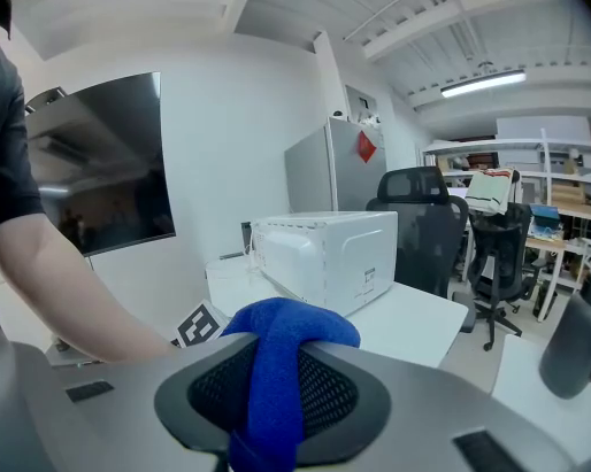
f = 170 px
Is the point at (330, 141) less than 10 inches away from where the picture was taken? nope
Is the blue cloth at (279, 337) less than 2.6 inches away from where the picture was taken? nope
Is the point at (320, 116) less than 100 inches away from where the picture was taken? yep
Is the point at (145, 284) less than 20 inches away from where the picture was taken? nope
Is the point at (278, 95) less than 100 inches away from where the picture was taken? yep
